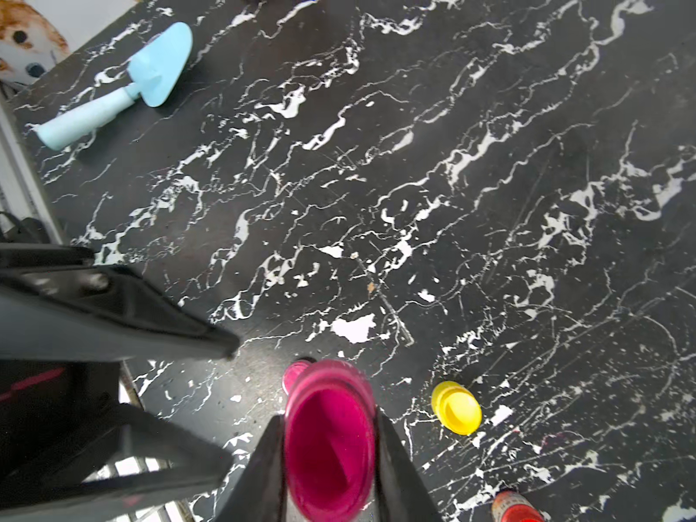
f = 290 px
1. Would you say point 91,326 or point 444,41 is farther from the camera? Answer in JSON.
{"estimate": "point 444,41"}
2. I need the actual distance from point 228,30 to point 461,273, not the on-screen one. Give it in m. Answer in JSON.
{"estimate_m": 0.363}
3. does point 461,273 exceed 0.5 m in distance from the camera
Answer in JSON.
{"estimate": false}
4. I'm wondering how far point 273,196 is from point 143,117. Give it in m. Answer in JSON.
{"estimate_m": 0.188}
